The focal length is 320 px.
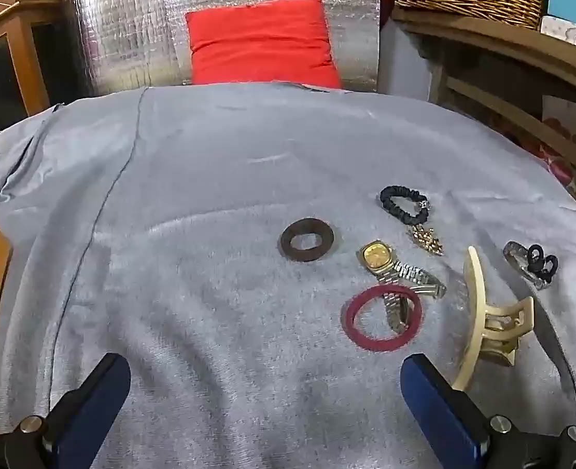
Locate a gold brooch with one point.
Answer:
(425, 241)

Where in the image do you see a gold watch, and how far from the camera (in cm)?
[387,263], 24.7 cm

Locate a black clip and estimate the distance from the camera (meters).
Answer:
(533,261), 0.250 meters

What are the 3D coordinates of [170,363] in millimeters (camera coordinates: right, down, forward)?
(-77, 84, 187)

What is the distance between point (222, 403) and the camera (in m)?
0.166

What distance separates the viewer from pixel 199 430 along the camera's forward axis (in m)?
0.152

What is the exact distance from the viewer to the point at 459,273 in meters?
0.243

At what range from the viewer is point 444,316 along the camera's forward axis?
0.211 meters

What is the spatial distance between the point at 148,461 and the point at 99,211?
304 mm

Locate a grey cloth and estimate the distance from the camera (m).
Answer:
(211,229), 0.299 m

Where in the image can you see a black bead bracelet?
(405, 203)

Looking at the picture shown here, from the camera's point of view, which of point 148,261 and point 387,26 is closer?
point 148,261

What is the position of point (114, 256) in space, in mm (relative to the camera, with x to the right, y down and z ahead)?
(-173, 20, 283)

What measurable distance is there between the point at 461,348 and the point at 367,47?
101.7cm

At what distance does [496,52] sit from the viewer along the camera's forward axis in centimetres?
51.3

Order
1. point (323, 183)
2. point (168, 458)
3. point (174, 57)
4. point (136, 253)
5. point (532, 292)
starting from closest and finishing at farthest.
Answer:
point (168, 458)
point (532, 292)
point (136, 253)
point (323, 183)
point (174, 57)

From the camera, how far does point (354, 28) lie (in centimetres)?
86.9

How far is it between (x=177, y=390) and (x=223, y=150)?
0.353 metres

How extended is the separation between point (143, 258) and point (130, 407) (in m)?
0.149

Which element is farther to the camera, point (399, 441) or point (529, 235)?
point (529, 235)

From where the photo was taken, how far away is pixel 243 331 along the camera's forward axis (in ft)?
0.683

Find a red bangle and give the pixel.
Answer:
[383, 317]

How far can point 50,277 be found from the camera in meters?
0.242
